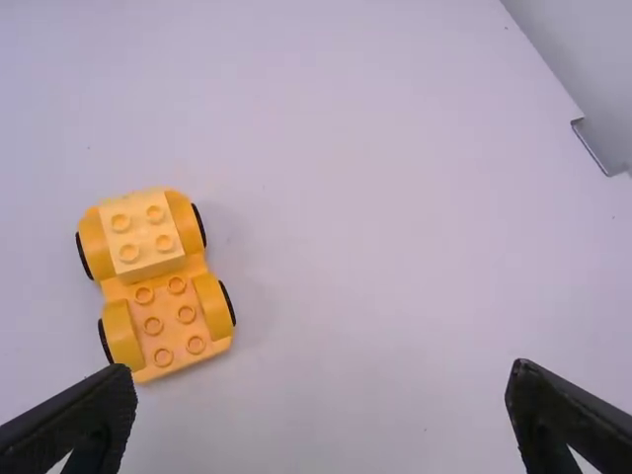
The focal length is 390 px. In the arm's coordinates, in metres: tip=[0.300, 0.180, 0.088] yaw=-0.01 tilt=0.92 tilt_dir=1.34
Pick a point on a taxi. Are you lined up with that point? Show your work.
Taxi: at (162, 285)
Spot straight below the gripper: (256, 404)
Offset right in the picture ≈ -0.054 m
Offset up in the picture ≈ 0.054 m
Picture right, in the arm's axes = (cos(yaw), sin(yaw)) = (cos(-0.01), sin(-0.01)) = (1.000, -0.010)
Picture up, in the arm's axes = (-sin(yaw), cos(yaw)) = (0.010, 1.000)
Move = offset right · picture right + offset up · picture up = -0.054 · (1.000, -0.010) + 0.054 · (0.010, 1.000) = (-0.053, 0.055) m
Goal = tip + move = (0.300, 0.180) + (-0.053, 0.055) = (0.247, 0.235) m
Length of the move = √((-0.053)² + 0.055²) = 0.076 m
Lined up (within 0.02 m)? 0.076 ≥ 0.02, so no
